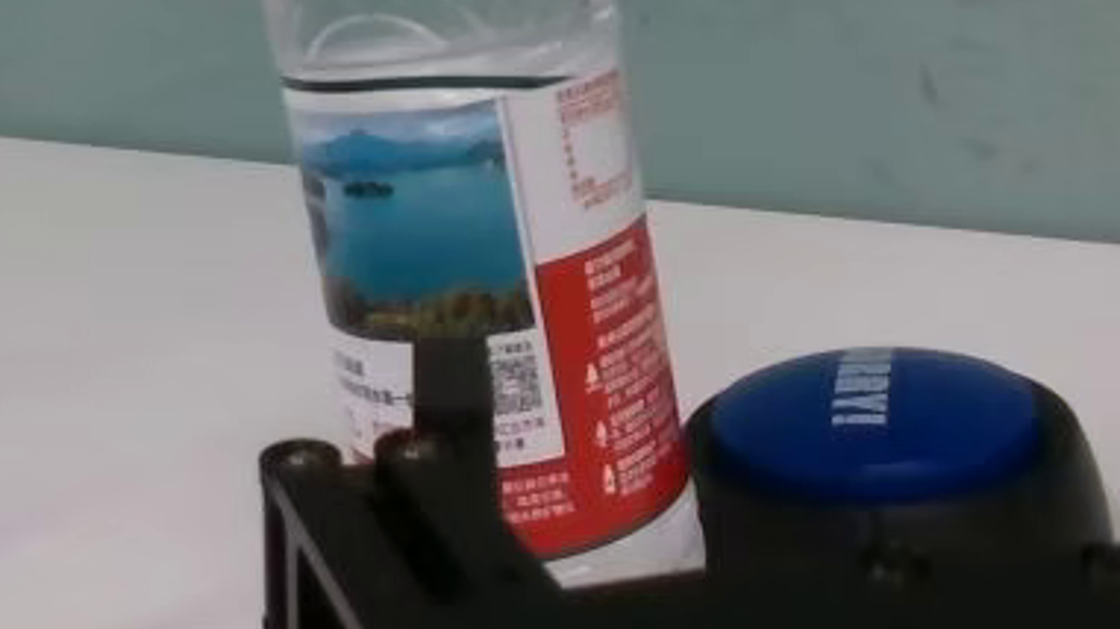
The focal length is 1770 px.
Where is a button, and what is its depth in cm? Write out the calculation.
Pixel: (865, 424)
Endpoints: (712, 426), (1039, 426)
Size in the image = 1039 - 712 = 327 px
Real size: about 6.3 cm
Distance = focal length * real size / size in the image = 1770 * 6.3 / 327 = 34.1 cm
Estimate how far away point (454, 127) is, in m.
0.298
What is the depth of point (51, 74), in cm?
95.8
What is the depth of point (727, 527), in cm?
34.7
